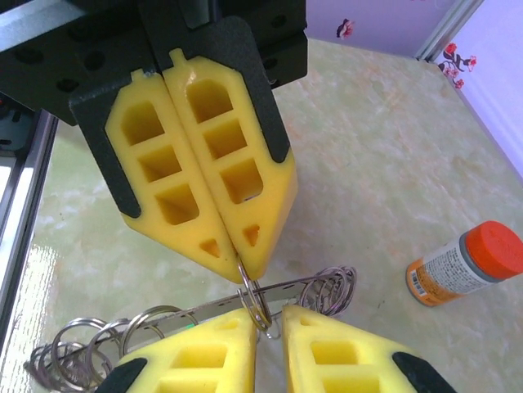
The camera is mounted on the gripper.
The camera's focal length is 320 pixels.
Input: Report the distance the small orange-capped bottle lies ahead of the fingertips along the gripper's heading. Answer in centimetres.
Output: 16.1 cm
Input: Is the small orange-capped bottle positioned to the left or right of the gripper in this frame?
Output: right
